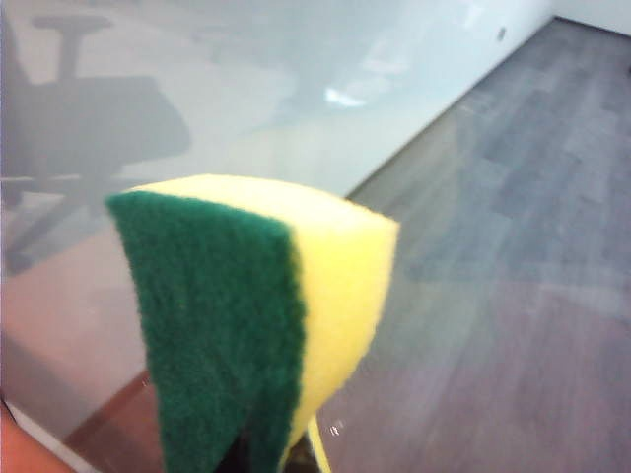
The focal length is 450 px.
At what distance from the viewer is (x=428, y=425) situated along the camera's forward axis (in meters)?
1.17

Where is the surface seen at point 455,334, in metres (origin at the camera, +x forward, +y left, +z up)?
(1.403, -0.421, -0.310)

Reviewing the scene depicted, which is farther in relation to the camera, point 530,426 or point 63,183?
point 530,426

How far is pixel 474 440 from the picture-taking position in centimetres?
114.7

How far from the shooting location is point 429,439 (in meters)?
1.14

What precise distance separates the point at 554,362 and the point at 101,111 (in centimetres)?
137.1

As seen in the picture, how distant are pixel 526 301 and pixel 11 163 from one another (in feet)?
4.96

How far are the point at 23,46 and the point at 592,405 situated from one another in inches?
59.09

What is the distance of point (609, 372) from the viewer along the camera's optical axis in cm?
135.5

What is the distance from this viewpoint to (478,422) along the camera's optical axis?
3.892ft

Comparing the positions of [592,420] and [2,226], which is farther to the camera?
[592,420]

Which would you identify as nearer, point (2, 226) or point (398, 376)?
point (2, 226)

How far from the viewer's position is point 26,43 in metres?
0.52

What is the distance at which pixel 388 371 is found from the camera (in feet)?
4.17

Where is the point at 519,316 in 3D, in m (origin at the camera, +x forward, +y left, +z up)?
(1.491, -0.655, -0.270)

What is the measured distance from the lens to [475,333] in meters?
1.42

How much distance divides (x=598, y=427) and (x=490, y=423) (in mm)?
302

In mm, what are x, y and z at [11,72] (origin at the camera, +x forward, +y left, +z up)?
(516, 357, 188)

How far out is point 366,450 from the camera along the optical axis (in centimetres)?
110.3

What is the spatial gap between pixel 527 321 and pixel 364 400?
25.55 inches

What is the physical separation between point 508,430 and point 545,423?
0.11m
